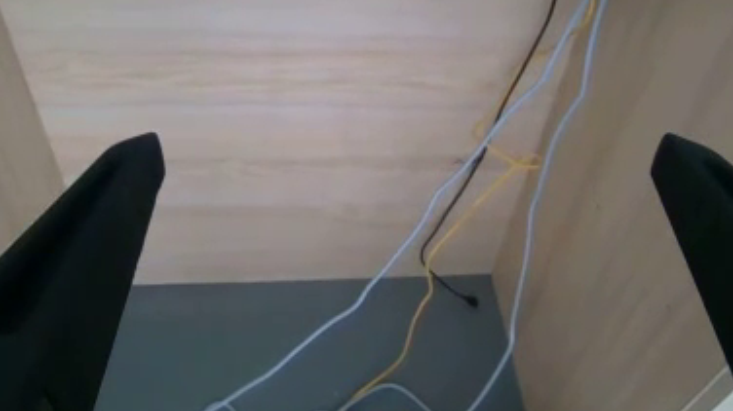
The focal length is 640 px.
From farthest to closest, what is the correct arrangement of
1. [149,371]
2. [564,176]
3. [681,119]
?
[149,371], [564,176], [681,119]

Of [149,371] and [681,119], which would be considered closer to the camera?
[681,119]

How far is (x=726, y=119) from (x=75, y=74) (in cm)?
76.8

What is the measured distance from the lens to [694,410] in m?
0.671

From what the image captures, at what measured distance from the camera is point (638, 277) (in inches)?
29.98

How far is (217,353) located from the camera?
1.129 meters

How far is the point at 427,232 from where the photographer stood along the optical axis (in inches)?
45.26

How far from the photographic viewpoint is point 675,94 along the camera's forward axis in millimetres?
672

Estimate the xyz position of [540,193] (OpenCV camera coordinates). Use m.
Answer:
(0.270, -0.016, 1.015)

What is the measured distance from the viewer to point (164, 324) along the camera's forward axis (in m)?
1.152

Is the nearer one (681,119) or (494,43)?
(681,119)

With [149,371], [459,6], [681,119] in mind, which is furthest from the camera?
[149,371]

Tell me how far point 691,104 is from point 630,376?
34.1 cm

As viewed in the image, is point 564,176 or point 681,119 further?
point 564,176

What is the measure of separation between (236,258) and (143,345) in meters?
0.216

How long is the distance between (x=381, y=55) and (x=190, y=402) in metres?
0.648

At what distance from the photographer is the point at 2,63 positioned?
77.7cm

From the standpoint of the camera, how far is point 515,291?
1141 mm

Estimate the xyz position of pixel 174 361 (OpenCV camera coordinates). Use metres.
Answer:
(-0.331, 0.269, 1.116)

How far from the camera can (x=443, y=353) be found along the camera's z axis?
1162 millimetres

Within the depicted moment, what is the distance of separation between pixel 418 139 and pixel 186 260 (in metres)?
0.481

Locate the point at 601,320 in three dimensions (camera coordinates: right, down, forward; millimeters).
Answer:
(304, 151, 849)

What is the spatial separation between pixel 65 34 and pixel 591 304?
0.768 meters
